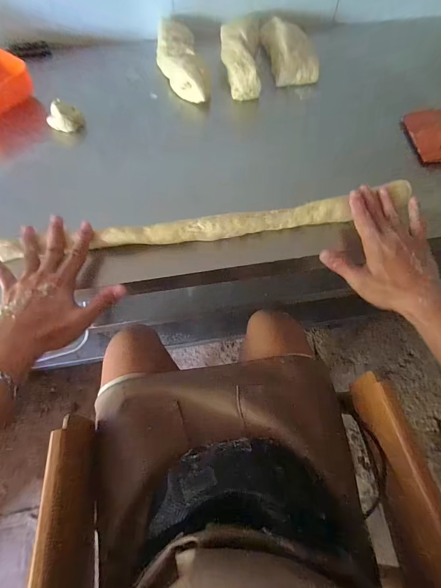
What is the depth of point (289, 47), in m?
0.60
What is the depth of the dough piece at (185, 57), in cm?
60.6
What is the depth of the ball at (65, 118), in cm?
55.2
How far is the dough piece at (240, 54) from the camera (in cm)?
60.1
